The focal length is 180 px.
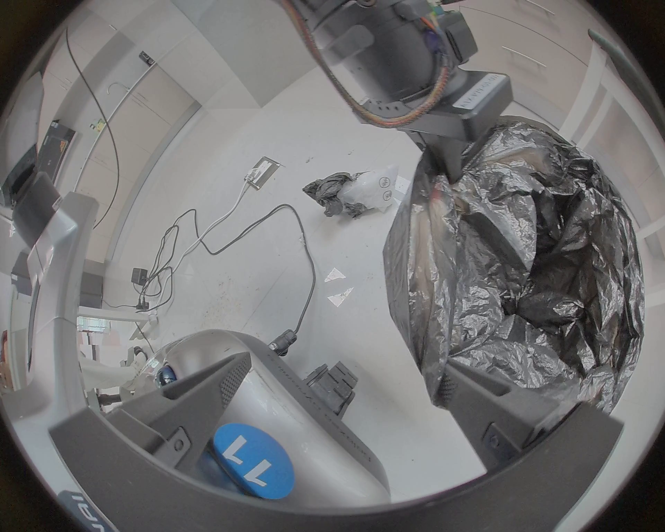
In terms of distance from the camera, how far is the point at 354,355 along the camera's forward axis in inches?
13.60

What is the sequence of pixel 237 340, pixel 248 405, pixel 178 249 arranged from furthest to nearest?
pixel 178 249 > pixel 237 340 > pixel 248 405

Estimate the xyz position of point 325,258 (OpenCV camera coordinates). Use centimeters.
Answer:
(-1.9, -1.8, 41.5)

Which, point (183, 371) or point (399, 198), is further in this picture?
point (399, 198)

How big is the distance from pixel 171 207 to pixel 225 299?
0.807 metres

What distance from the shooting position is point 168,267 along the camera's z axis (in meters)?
0.649

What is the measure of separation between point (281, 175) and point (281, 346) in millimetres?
501

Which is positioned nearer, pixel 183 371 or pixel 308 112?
pixel 183 371

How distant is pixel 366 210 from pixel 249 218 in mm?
364

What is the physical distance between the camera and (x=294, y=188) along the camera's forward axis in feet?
1.635

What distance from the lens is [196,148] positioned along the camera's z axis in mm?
893

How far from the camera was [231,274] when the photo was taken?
502mm

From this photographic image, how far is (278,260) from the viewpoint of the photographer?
0.456 metres

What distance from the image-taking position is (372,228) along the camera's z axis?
39.7cm

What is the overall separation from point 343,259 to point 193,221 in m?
0.708

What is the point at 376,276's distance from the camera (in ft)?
1.211

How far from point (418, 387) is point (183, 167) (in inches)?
63.18

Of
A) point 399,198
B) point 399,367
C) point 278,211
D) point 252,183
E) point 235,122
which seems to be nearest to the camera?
point 399,367

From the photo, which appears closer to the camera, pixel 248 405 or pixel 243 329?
pixel 248 405

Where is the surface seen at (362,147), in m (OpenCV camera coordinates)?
(0.086, -0.346, 0.461)

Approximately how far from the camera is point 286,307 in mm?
418

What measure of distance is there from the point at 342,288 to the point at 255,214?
1.188 ft

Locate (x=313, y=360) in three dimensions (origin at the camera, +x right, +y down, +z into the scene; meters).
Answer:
(-0.043, 0.209, 0.368)
